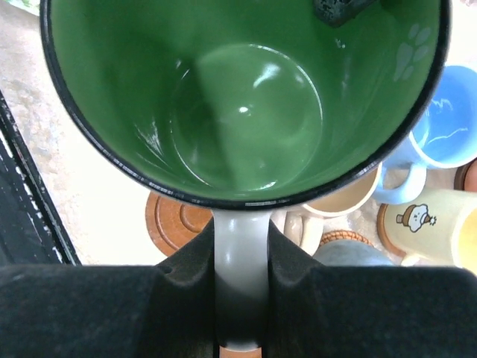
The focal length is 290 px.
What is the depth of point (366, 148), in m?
0.078
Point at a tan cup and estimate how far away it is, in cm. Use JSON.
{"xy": [433, 227], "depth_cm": 26.9}
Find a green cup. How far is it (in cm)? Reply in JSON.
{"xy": [244, 108], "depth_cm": 17.0}
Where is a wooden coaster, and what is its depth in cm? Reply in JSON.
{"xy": [174, 223], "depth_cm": 29.8}
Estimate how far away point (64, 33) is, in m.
0.081
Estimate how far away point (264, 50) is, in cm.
16.3
